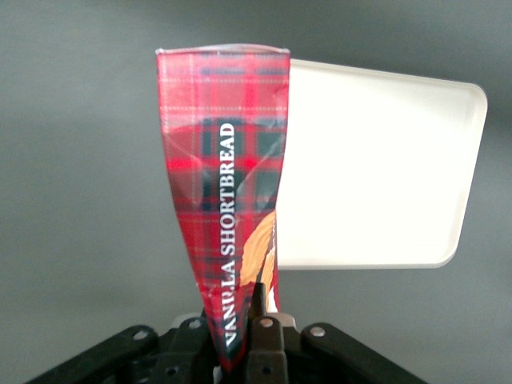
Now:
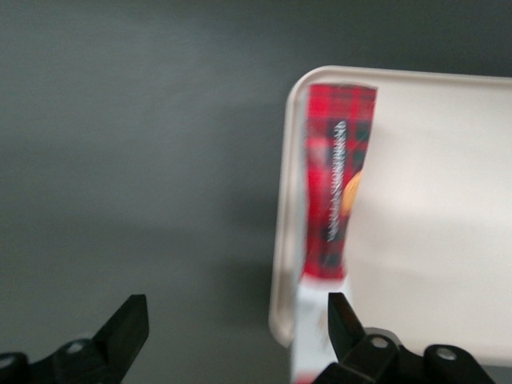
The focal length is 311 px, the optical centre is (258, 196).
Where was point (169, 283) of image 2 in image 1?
[117, 229]
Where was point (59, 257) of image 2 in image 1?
[12, 210]
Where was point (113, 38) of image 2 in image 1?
[59, 17]
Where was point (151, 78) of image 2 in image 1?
[97, 55]
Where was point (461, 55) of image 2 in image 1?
[335, 53]
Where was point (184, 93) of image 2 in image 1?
[126, 69]
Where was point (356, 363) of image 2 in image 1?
on the gripper
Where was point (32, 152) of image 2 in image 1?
out of view
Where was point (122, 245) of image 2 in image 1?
[74, 198]
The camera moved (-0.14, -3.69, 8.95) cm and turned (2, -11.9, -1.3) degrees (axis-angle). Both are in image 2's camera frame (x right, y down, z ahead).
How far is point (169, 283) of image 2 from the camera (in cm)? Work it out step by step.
In image 1: (117, 229)
Lens distortion: small
With the camera's turn undone = (117, 229) rotated by (-2, 11.9, 1.3) degrees = (188, 235)
Parallax in y = 235 - 283 = -48 px
Pixels from centre = 235 - 196 = 39 px
Depth = (focal length * move down - pixels from centre * move ahead) / parallax = (311 * (-3.69) - 39 * 8.95) / (-48) = (-1147.59 - 349.05) / (-48) = -1496.64 / (-48) = 31.2 cm
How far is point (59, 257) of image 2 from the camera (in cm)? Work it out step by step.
In image 1: (12, 210)
Lens distortion: small
With the camera's turn undone = (12, 210) rotated by (-2, 11.9, 1.3) degrees = (103, 214)
Parallax in x = 103 - 59 = 44 px
Pixels from centre = 103 - 258 = -155 px
Depth = (focal length * move right - pixels from centre * move ahead) / parallax = (311 * (-0.14) - (-155) * 8.95) / 44 = (-43.54 - (-1387.25)) / 44 = 1343.71 / 44 = 30.5 cm
